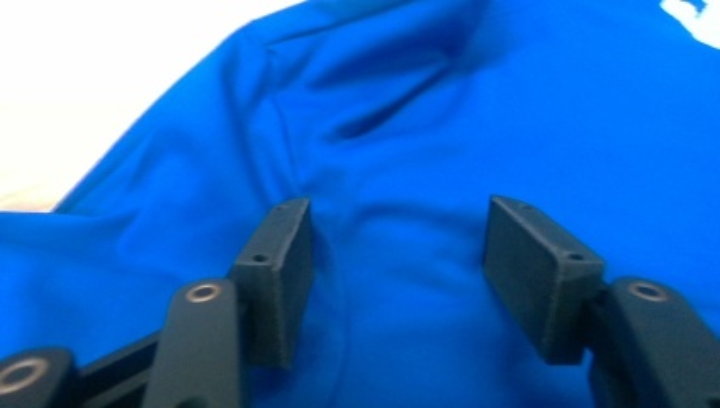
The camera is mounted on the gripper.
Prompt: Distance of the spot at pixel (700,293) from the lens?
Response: 9.4 centimeters

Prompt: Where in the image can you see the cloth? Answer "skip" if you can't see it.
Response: (408,170)

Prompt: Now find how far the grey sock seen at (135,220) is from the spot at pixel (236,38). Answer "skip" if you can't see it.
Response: skip

